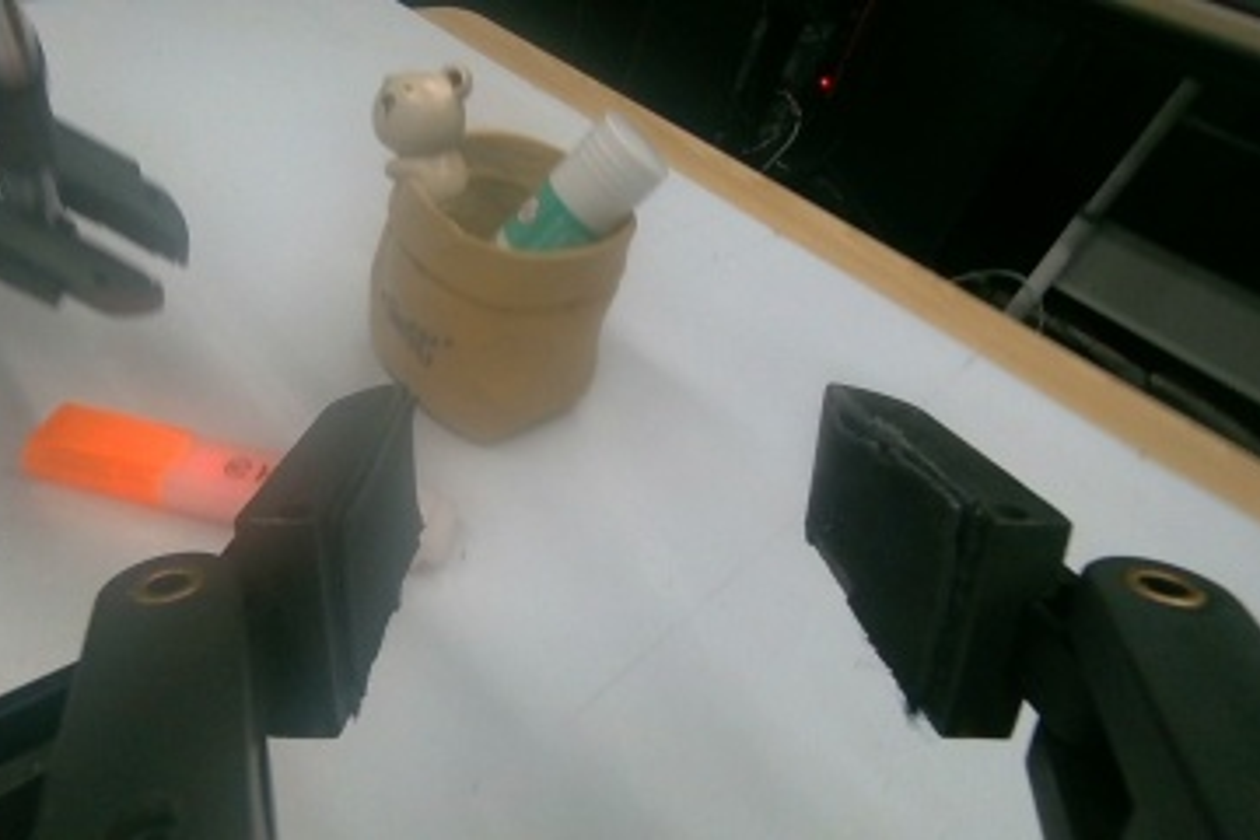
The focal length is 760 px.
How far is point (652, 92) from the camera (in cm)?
176.3
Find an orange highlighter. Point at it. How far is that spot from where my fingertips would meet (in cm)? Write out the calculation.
Where the fingertips would meet: pixel (615, 464), depth ≈ 11.2 cm
Orange highlighter: pixel (145, 463), depth ≈ 21.1 cm
Ahead = object depth - fingertip depth = 21.1 - 11.2 = 9.9 cm
Right of the fingertips ≈ -12.3 cm
Down from the fingertips ≈ 0.6 cm
Distance = √(ahead² + right² + down²) = √(9.9² + (-12.3)² + 0.6²) = 15.8 cm
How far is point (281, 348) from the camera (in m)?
0.275
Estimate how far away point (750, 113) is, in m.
1.793
